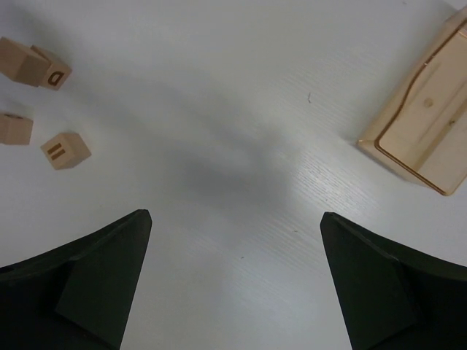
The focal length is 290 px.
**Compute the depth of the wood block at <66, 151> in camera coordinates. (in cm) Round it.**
Close to 30cm.

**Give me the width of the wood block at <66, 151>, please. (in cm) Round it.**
Somewhere near 4cm.

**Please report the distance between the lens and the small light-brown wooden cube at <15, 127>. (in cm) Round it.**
It's 31cm away.

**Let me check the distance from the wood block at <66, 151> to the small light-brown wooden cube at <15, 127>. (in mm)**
Roughly 68mm in a straight line.

